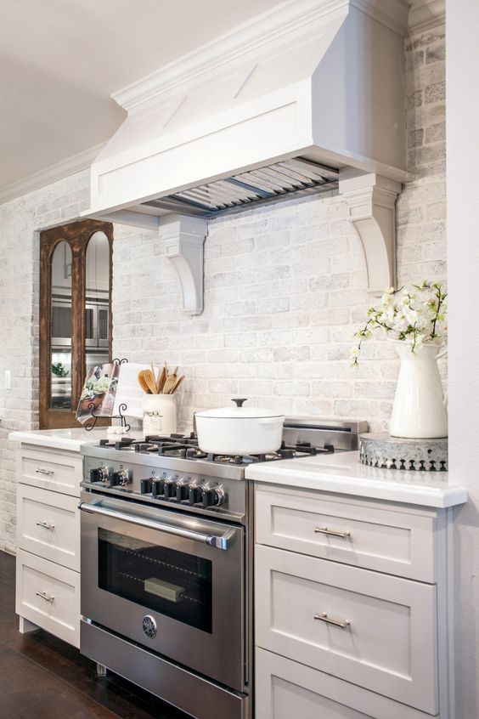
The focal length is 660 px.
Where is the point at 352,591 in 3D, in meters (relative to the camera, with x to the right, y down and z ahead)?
(0.30, 0.62, 1.78)

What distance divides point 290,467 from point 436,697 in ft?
2.28

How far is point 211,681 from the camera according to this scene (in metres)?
2.17

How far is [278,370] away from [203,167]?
3.09 ft

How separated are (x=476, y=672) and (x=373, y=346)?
4.03 feet

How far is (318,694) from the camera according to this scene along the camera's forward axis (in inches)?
73.6

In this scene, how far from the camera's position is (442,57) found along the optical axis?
7.69 ft

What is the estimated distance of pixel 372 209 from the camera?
2336mm

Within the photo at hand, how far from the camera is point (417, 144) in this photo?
2.40 metres

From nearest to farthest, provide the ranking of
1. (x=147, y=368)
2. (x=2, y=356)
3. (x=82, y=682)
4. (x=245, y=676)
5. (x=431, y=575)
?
(x=431, y=575) → (x=245, y=676) → (x=82, y=682) → (x=147, y=368) → (x=2, y=356)

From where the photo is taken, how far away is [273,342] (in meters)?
2.93

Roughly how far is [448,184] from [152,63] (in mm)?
1606

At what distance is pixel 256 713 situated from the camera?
203 cm

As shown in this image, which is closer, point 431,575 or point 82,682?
point 431,575

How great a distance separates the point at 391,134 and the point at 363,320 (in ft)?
2.23

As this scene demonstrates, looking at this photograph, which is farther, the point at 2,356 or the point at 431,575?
the point at 2,356

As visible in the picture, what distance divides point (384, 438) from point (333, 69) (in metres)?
1.18

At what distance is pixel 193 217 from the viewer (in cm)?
320

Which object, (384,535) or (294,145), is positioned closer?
(384,535)

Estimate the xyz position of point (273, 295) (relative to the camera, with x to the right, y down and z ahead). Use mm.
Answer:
(151, -282, 2928)

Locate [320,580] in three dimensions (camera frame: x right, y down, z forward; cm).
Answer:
(23, 62, 185)

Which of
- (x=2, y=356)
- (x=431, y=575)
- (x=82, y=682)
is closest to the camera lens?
(x=431, y=575)

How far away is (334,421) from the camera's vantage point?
8.36 feet
